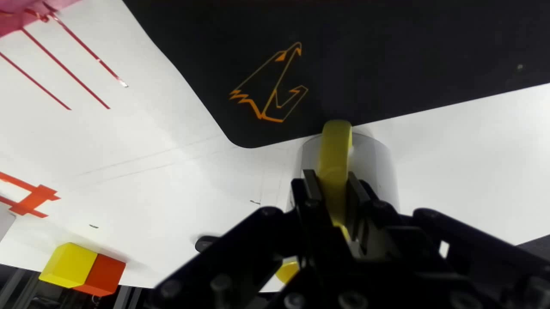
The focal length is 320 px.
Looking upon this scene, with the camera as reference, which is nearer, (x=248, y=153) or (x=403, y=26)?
(x=403, y=26)

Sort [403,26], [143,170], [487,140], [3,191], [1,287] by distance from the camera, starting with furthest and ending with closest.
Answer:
[1,287] → [3,191] → [143,170] → [487,140] → [403,26]

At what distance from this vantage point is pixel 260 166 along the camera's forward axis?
0.281 m

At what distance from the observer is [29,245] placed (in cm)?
47.8

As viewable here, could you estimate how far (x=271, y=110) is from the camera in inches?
8.92

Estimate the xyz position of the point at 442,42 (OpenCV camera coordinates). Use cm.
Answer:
(9.5, -6.5, 17.9)

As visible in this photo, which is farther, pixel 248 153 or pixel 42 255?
pixel 42 255

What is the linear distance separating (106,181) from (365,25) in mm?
284

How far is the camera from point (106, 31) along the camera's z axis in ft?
0.628

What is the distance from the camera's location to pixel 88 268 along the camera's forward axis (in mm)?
476

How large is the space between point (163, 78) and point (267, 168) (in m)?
0.116

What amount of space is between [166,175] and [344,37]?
20.9cm

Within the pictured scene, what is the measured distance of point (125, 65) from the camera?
0.210 m

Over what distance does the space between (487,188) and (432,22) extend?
0.178 metres

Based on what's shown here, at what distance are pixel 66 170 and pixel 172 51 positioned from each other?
200mm

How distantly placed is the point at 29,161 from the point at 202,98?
0.685 feet

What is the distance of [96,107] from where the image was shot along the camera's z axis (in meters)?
0.241

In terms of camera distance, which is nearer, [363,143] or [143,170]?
[363,143]

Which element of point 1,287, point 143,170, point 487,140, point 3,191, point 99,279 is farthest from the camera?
point 1,287

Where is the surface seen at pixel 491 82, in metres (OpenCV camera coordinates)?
(0.135, -0.046, 0.196)

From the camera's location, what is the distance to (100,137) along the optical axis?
10.56 inches

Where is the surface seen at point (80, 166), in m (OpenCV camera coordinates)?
(-0.190, 0.010, 0.304)

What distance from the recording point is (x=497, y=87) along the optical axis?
0.651ft
